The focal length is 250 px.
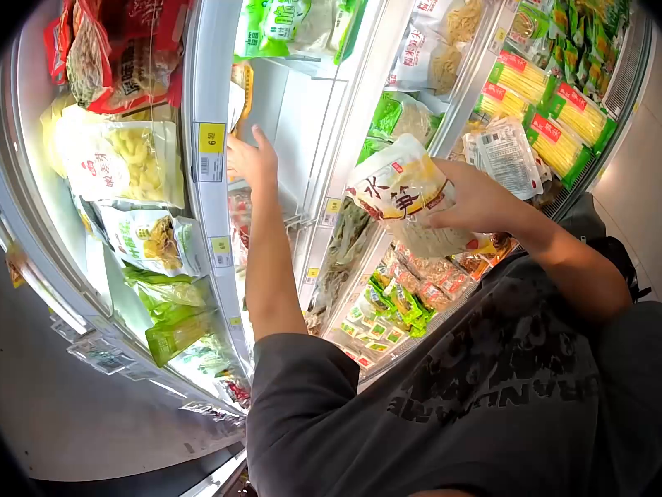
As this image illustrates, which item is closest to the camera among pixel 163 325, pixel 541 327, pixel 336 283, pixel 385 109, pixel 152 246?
pixel 541 327

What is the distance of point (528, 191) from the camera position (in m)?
0.517

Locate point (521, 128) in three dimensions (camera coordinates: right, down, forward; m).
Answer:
(0.489, -0.313, 0.462)

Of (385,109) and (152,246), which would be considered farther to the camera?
(385,109)

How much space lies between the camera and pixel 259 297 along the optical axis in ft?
1.244

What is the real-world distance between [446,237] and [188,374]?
40.57 inches

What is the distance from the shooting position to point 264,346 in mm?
315

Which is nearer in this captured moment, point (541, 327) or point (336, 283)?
point (541, 327)

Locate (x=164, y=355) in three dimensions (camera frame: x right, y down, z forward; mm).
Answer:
(-388, 246, 454)

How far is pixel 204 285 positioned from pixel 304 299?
41.2cm

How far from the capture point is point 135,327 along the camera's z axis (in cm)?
58.1

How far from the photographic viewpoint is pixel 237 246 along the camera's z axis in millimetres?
586

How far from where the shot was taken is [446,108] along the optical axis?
518mm

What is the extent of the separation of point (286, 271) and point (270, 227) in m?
0.079

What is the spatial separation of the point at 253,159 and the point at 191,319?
365mm

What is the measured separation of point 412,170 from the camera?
291 mm

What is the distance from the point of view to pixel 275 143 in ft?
1.810

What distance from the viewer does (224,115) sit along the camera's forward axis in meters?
0.219

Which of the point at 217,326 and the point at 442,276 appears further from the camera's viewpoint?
the point at 442,276

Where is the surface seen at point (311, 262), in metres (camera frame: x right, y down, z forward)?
(-0.051, 0.036, 0.670)

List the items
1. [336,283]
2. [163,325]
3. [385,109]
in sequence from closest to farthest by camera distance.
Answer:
[163,325], [385,109], [336,283]

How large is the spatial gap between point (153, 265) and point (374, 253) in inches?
26.07

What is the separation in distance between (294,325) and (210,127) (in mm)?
300
